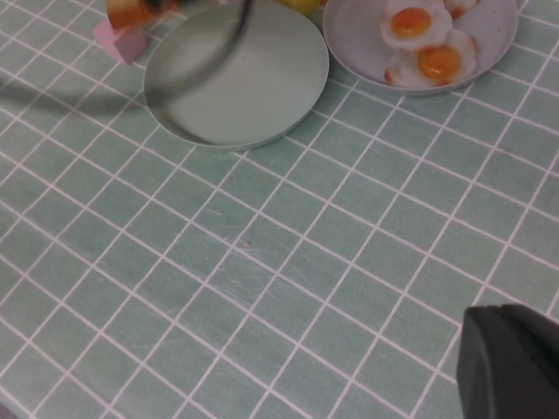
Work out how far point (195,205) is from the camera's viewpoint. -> Point (195,205) sits about 19.5 inches away.
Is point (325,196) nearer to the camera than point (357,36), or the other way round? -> Point (325,196), by the look of it.
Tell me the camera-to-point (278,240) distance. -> It's roughly 18.3 inches from the lens.
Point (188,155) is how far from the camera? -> Estimated at 20.6 inches.
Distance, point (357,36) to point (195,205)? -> roughly 9.8 inches
